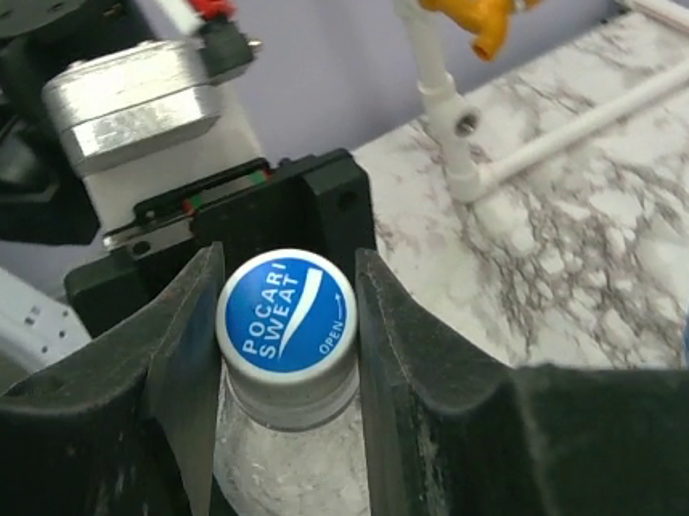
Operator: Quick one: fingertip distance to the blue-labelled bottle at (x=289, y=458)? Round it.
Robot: I'd put it at 5 cm.
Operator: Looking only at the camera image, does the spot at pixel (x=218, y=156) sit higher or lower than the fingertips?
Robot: In the camera image, the spot at pixel (x=218, y=156) appears higher than the fingertips.
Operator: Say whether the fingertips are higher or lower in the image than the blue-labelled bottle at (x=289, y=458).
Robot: The fingertips are higher in the image.
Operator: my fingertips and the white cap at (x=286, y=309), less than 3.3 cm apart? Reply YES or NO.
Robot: YES
